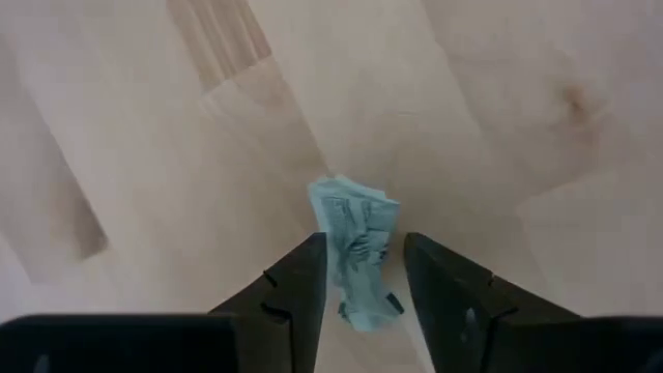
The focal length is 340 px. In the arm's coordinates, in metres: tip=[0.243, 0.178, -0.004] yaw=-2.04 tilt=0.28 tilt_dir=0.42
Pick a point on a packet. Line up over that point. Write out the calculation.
Packet: at (354, 249)
Where the gripper would land: (365, 246)
Error right in the picture ≈ -0.003 m
Error up in the picture ≈ 0.000 m
Picture right, in the arm's axes = (cos(yaw), sin(yaw)) = (cos(-2.04), sin(-2.04)) = (-0.452, -0.892)
Picture up, in the arm's axes = (-sin(yaw), cos(yaw)) = (0.892, -0.452)
Move = error right × picture right + error up × picture up = -0.003 × (-0.452, -0.892) + 0.000 × (0.892, -0.452) = (0.001, 0.003) m
New position = tip + move = (0.243, 0.178) + (0.001, 0.003) = (0.244, 0.181) m
Distance to move = √(0.001² + 0.003²) = 0.003 m
Lined up to begin with (within 0.02 m)? 0.003 < 0.02, so yes
